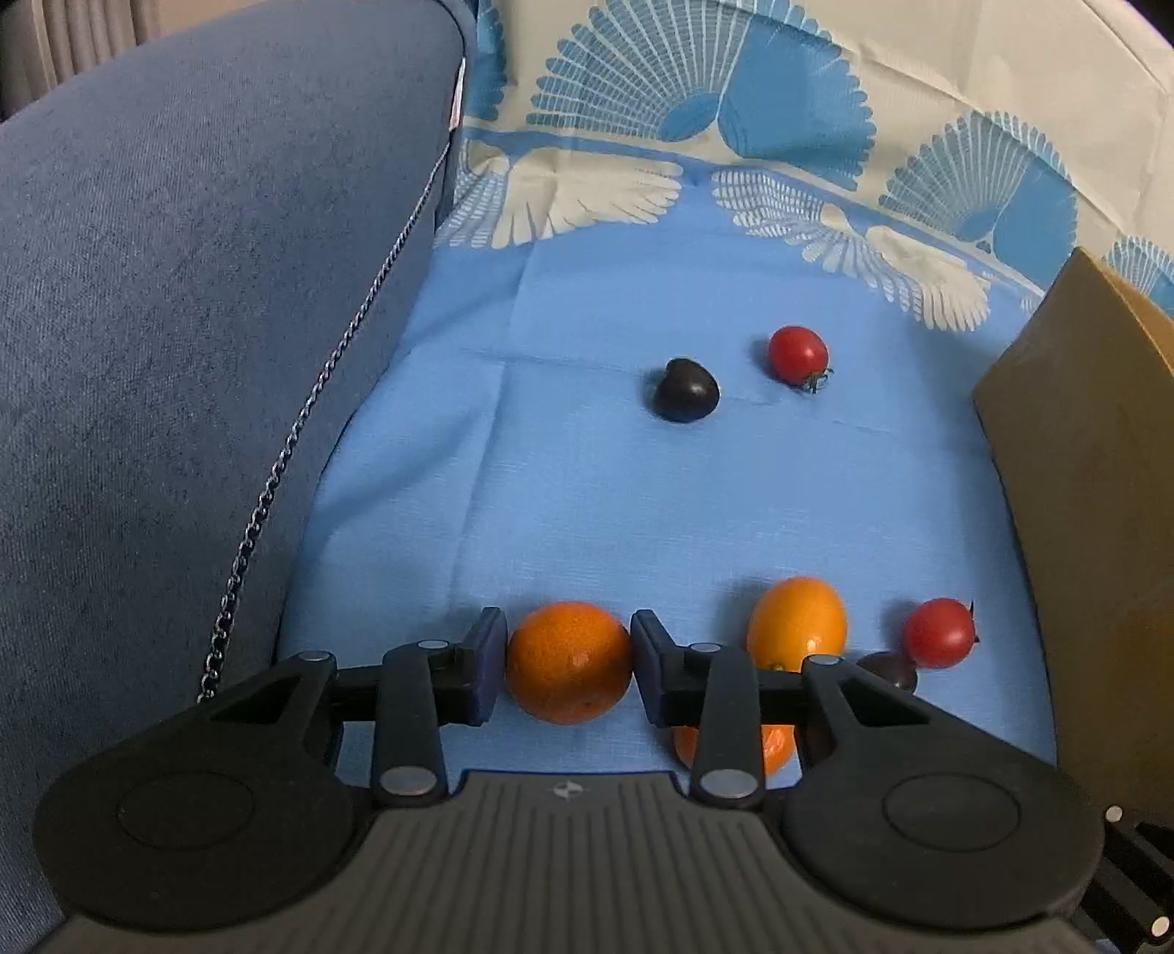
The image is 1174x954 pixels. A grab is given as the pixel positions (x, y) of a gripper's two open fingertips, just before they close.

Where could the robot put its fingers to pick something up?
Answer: [[665, 355], [701, 446]]

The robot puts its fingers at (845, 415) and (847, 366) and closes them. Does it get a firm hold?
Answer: No

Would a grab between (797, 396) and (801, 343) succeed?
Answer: Yes

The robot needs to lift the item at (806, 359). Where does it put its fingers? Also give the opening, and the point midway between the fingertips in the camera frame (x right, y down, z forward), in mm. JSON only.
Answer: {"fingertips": [[758, 375], [836, 360]], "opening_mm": 60, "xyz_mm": [121, -66, 267]}

